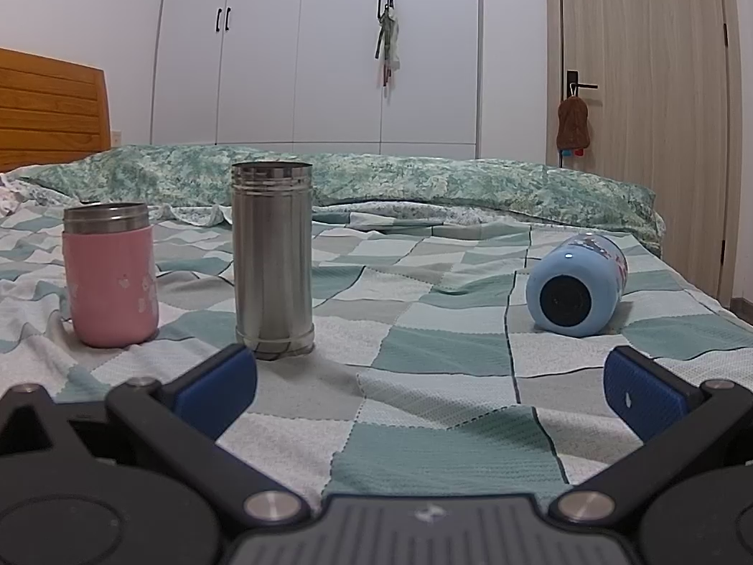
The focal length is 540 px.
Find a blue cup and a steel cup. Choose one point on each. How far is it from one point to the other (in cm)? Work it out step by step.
Blue cup: pixel (577, 285), depth ≈ 44.1 cm
Steel cup: pixel (273, 258), depth ≈ 37.7 cm
Offset in the image plane ≈ 24.0 cm
Depth offset = 44.1 - 37.7 = 6.4 cm
Total distance = √(offset in the image plane² + depth offset²) = √(24.0² + 6.4²) = 24.8 cm
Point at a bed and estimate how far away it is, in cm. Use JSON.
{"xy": [431, 395], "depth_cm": 30.6}
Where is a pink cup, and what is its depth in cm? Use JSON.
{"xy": [108, 280], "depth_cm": 36.4}
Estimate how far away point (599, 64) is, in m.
2.248
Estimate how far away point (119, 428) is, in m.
0.074
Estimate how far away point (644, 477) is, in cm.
6.2
